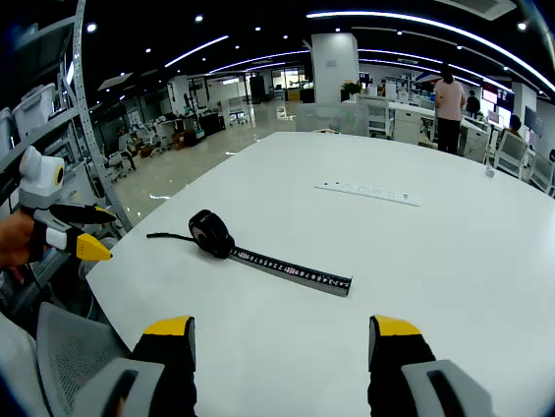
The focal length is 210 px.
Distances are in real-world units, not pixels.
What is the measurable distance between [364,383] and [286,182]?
543 millimetres

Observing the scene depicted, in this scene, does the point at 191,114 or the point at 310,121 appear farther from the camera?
the point at 191,114

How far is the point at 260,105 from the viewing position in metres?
5.611

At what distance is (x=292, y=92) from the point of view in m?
5.410

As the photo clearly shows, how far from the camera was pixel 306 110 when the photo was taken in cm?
114.6

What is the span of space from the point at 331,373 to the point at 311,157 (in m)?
0.698

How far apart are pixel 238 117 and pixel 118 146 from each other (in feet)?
11.167

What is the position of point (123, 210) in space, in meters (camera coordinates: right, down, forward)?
(-0.793, -0.001, 0.858)

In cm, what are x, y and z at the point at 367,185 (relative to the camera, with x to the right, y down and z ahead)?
(25.9, -6.9, 55.9)

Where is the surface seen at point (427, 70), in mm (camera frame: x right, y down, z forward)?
(4439, -4295, 3989)

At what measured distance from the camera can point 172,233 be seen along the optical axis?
482 millimetres

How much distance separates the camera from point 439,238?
0.350 metres

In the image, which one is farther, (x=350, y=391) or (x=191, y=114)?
(x=191, y=114)

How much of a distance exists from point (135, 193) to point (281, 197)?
3280mm

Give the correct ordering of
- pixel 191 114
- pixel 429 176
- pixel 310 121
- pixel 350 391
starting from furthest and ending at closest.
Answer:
pixel 191 114
pixel 310 121
pixel 429 176
pixel 350 391

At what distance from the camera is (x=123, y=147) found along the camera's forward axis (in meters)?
3.720

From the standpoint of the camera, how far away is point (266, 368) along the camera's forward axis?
0.695 ft

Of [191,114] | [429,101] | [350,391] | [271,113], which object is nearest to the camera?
[350,391]

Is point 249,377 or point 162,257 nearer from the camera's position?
point 249,377

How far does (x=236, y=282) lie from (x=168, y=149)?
542.1 cm

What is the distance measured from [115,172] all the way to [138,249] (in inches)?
181.76

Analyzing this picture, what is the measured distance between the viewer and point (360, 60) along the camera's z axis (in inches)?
192.70

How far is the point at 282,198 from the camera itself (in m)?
0.547
